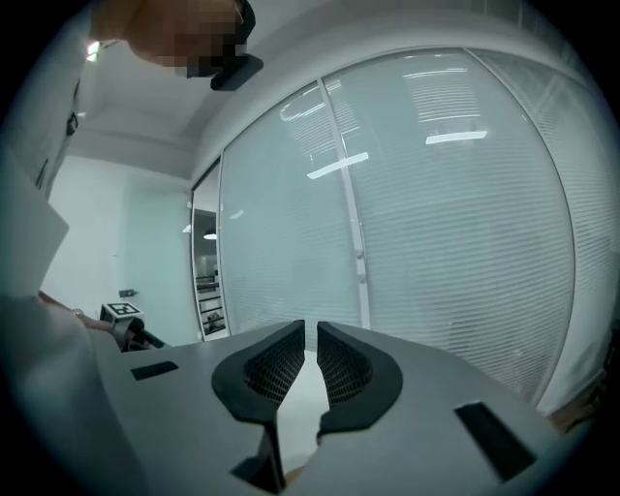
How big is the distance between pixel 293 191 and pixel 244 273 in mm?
646

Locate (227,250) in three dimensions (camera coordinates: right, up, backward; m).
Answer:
(-0.677, -0.023, -1.097)

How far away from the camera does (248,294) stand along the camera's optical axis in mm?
949

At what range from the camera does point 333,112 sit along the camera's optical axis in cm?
65.5

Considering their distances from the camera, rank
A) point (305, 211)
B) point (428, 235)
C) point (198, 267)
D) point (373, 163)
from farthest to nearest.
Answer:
point (198, 267)
point (305, 211)
point (373, 163)
point (428, 235)

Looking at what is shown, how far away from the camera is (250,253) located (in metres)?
0.941

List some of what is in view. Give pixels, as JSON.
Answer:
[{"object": "ribbed glass wall", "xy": [454, 212]}]

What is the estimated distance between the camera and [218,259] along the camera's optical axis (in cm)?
115.9

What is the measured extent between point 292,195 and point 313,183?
0.456ft

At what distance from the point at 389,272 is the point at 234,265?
1.020 meters

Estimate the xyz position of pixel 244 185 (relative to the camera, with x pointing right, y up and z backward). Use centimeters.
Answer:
(-50.1, 47.0, -101.0)

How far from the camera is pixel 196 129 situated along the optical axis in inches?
65.49

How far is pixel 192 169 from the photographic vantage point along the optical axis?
1729 mm

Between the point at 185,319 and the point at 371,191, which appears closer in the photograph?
the point at 371,191

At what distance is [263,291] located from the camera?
0.876 m

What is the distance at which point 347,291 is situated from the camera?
0.614 metres

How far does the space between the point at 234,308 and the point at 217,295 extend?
1.414 meters

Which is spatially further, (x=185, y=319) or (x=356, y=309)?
(x=185, y=319)
